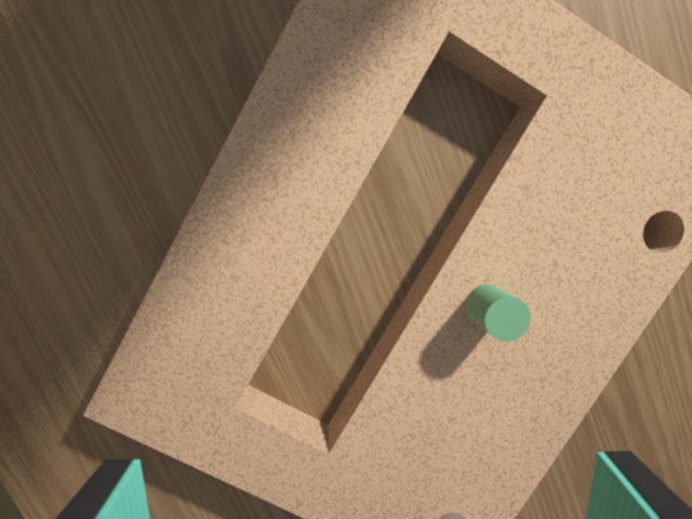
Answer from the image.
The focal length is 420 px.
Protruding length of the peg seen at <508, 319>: 2.0 cm
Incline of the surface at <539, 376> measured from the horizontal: 0 deg
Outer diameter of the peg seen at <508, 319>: 1.6 cm
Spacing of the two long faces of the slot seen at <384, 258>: 4.2 cm
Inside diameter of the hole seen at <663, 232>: 1.7 cm
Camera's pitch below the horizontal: 80 deg
